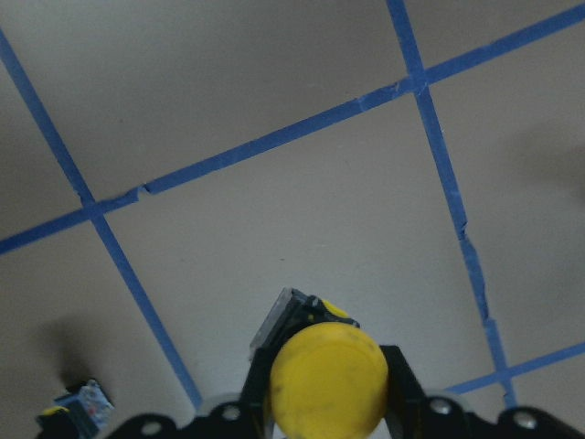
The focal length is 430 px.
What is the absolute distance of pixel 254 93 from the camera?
27.0cm

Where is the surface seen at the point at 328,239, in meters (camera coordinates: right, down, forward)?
(0.024, 0.013, 0.293)

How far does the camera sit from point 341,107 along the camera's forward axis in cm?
27.3

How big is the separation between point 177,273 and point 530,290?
0.822 ft

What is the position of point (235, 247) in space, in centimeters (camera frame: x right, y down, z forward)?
(-4.1, 1.9, 29.3)

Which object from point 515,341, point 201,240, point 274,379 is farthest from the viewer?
point 515,341

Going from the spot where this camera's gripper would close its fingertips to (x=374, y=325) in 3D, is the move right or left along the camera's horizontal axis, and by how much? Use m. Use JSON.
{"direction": "right", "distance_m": 0.046}

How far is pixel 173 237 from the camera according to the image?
290 millimetres

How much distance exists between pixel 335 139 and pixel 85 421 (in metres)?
0.265

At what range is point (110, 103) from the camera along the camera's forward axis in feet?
0.885

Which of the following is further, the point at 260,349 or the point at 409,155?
the point at 409,155

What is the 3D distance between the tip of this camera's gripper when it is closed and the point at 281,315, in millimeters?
34

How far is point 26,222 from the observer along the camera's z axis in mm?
286

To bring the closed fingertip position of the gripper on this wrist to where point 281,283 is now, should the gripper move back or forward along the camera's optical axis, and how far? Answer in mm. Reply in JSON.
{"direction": "forward", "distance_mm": 139}

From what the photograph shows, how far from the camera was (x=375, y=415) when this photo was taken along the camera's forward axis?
0.129m

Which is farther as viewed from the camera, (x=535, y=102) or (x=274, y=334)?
(x=535, y=102)

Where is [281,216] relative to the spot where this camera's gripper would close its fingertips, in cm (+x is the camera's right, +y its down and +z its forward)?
(-2.0, -6.0, 12.8)

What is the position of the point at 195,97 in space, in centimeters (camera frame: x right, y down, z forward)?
(-6.3, -7.8, 27.0)

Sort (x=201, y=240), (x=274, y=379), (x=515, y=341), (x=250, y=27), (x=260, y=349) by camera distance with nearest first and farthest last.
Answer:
(x=274, y=379) → (x=260, y=349) → (x=250, y=27) → (x=201, y=240) → (x=515, y=341)

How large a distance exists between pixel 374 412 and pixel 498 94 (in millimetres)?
227

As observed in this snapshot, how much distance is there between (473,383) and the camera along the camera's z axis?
320 mm

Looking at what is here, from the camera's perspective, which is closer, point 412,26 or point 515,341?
point 412,26

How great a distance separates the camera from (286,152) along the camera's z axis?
0.279 metres

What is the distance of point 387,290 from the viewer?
0.991ft

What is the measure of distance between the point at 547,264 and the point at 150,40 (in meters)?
0.305

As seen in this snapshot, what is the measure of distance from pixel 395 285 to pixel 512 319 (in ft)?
0.298

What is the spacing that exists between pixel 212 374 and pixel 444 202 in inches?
8.16
